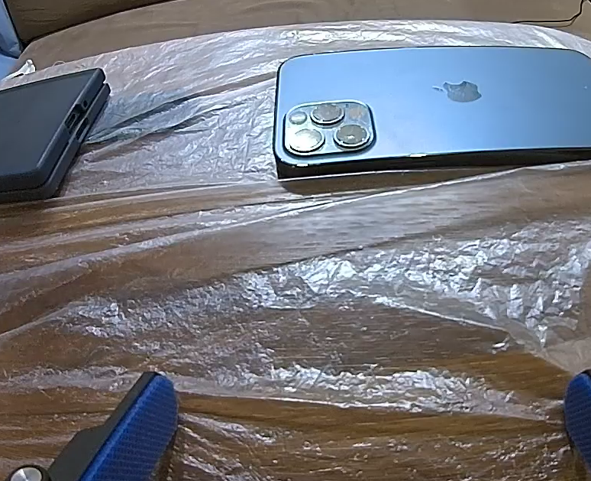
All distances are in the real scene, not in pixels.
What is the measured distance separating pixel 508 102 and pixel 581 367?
9.3 cm

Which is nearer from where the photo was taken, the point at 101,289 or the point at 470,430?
the point at 470,430

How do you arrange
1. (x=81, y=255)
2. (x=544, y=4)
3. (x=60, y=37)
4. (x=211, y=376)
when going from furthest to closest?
(x=60, y=37) → (x=544, y=4) → (x=81, y=255) → (x=211, y=376)

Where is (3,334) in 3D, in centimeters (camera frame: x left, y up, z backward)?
(8.9, -2.7, -11.9)

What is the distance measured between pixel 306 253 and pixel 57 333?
73 mm

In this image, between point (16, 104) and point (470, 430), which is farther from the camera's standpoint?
point (16, 104)

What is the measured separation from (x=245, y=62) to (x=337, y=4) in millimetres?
993

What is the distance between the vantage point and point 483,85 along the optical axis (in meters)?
0.149

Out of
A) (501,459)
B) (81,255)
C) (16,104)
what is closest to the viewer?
(501,459)

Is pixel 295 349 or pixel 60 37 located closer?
pixel 295 349

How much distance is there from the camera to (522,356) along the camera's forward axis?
0.096 m

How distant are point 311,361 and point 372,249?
33 mm

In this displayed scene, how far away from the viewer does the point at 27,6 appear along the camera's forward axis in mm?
1150

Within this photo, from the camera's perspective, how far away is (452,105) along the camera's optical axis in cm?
14.4

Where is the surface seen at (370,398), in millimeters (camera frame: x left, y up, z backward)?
(-16, -34, -97)

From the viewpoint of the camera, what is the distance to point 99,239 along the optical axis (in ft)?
0.439

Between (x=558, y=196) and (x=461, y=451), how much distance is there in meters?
0.080

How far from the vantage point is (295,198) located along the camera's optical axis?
0.132 m

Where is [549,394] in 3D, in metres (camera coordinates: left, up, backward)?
(-0.056, -0.035, -0.090)

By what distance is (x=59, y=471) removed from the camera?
7.0 cm

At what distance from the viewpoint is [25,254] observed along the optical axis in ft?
0.445

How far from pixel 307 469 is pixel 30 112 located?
171 millimetres

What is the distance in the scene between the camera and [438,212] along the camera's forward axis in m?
0.123
